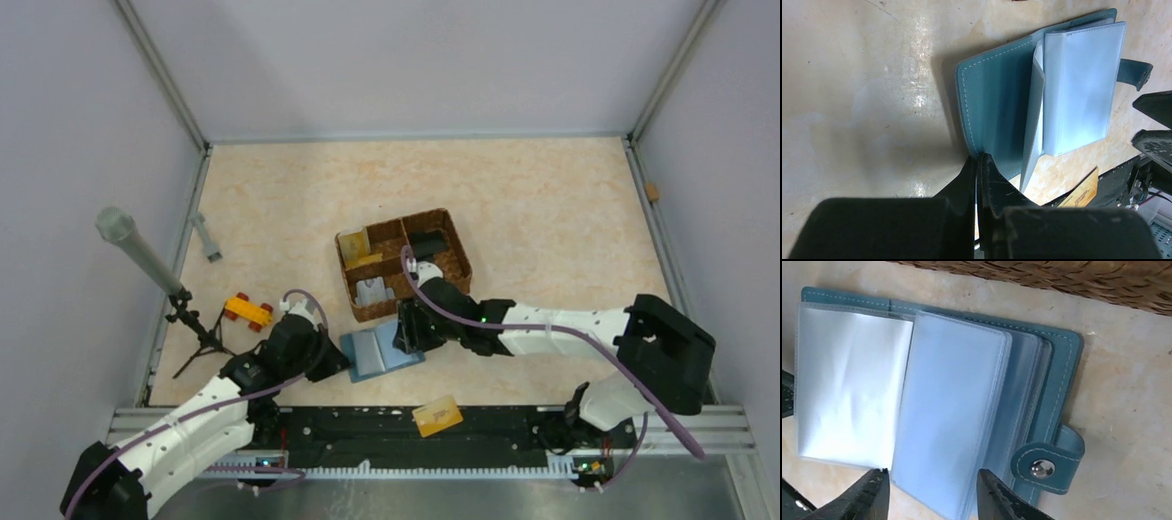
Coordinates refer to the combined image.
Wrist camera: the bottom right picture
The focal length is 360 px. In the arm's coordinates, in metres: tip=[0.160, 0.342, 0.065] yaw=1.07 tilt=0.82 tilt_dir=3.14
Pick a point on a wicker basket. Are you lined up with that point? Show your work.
Wicker basket: pixel (1119, 276)
Where the gripper would land if lowered vertically: (959, 460)
Gap right in the picture ~ 0.065 m
Gap up in the picture ~ 0.070 m
Picture right, in the arm's axes = (cos(yaw), sin(yaw)) = (cos(1.07), sin(1.07)) = (0.480, 0.877)
Picture up, in the arm's axes = (-sin(yaw), cos(yaw)) = (-0.877, 0.480)
Move = gap right * picture right + gap up * picture up = 0.065 * (0.480, 0.877) + 0.070 * (-0.877, 0.480) = (-0.030, 0.091) m
Goal = tip + move = (0.160, 0.342) + (-0.030, 0.091) = (0.130, 0.433) m
Length of the move = sqrt((-0.030)**2 + 0.091**2) = 0.096 m
Lined up (within 0.02 m)? 0.096 >= 0.02, so no
